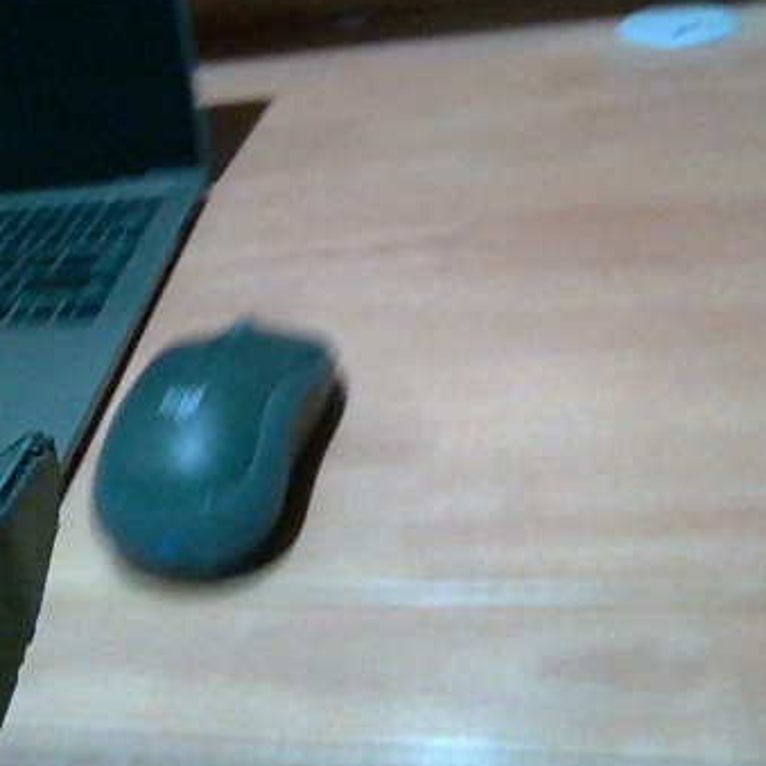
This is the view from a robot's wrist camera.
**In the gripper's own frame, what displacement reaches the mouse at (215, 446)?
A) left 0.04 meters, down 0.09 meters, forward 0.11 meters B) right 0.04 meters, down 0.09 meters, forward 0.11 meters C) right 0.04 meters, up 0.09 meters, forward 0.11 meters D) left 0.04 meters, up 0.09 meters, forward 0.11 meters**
A) left 0.04 meters, down 0.09 meters, forward 0.11 meters

